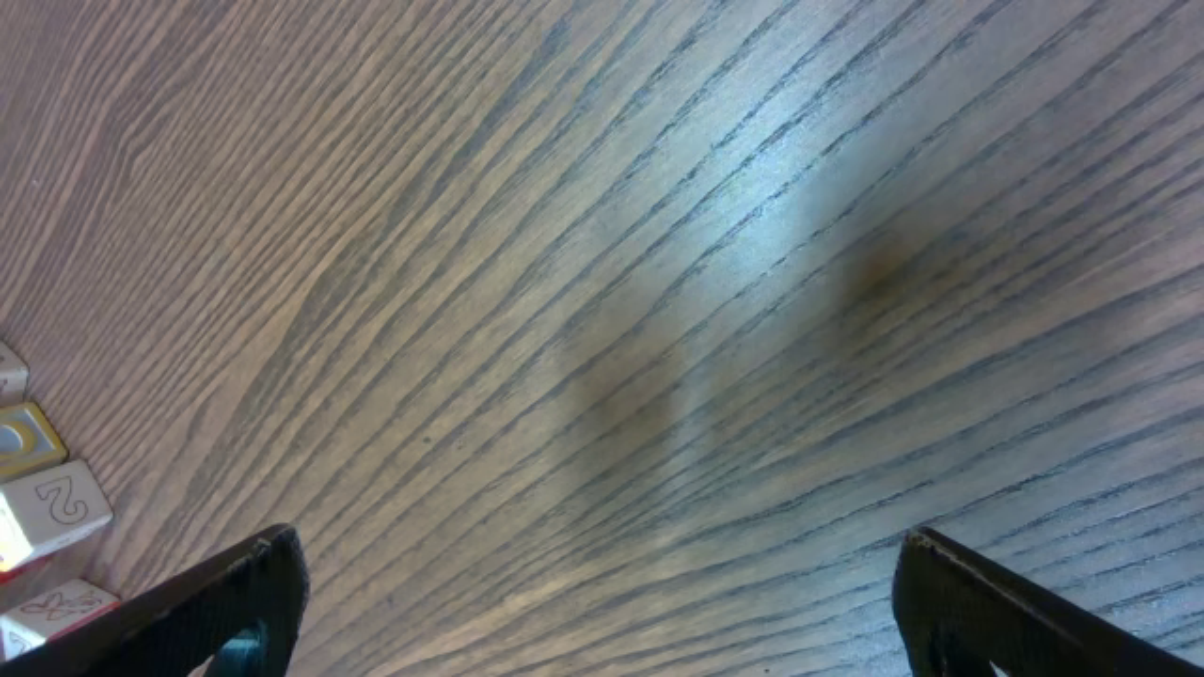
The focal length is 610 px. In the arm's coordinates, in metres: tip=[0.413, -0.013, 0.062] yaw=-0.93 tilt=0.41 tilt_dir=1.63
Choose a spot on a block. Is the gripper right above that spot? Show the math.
Block: pixel (57, 508)
Spot straight below the gripper: (689, 419)
Offset right in the picture ≈ -0.259 m
Offset up in the picture ≈ -0.068 m
Picture right, in the arm's axes = (cos(yaw), sin(yaw)) = (cos(-0.93), sin(-0.93)) = (0.598, -0.802)
Picture up, in the arm's axes = (-sin(yaw), cos(yaw)) = (0.802, 0.598)
Move = offset right * picture right + offset up * picture up = -0.259 * (0.598, -0.802) + (-0.068) * (0.802, 0.598) = (-0.209, 0.167) m
Target = tip + move = (0.413, -0.013) + (-0.209, 0.167) = (0.204, 0.154) m
Distance to move = sqrt((-0.209)^2 + 0.167^2) = 0.268 m
Lined up (within 0.02 m)? 0.268 >= 0.02, so no
